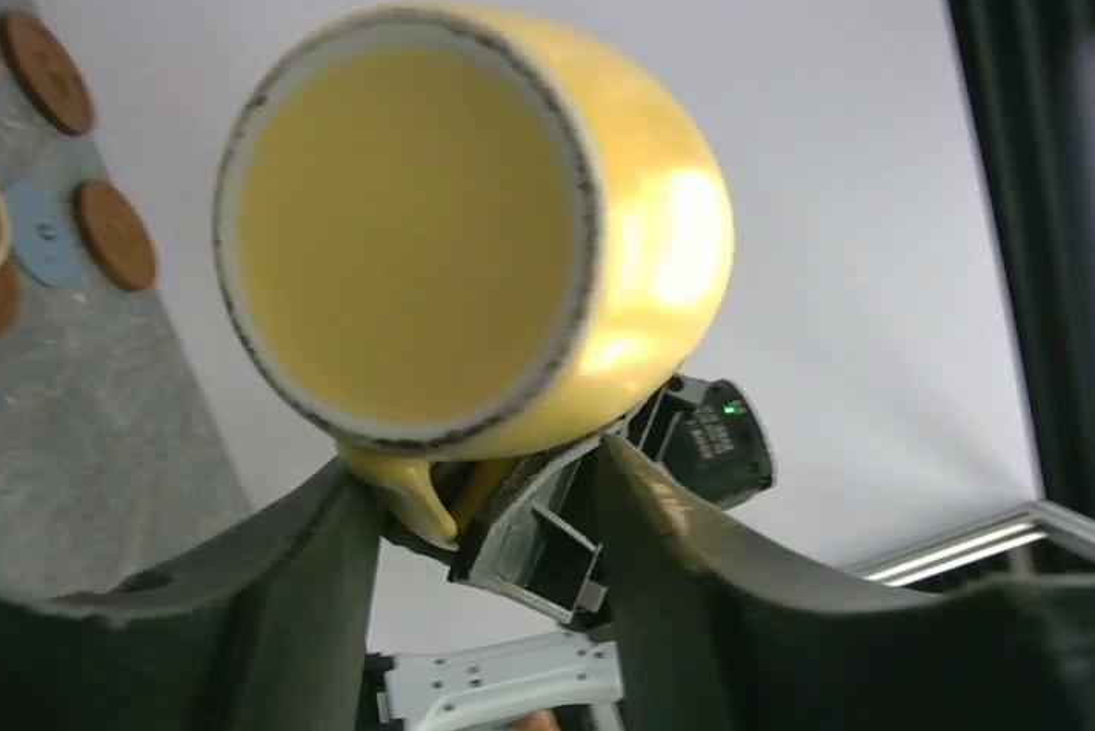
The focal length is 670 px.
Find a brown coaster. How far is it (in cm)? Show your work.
Location: (114, 231)
Opposite edges: (88, 182), (141, 288)
Apparent span = sqrt((141 - 88)^2 + (288 - 182)^2) = 119 px
Actual span ≈ 10.4 cm
Distance from the camera = focal length * actual span / apparent span = 670 * 10.4 / 119 = 58.6 cm
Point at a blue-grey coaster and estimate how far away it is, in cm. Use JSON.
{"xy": [45, 251], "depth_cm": 52.0}
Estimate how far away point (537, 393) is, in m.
0.085
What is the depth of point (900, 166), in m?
0.764
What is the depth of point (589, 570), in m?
0.208
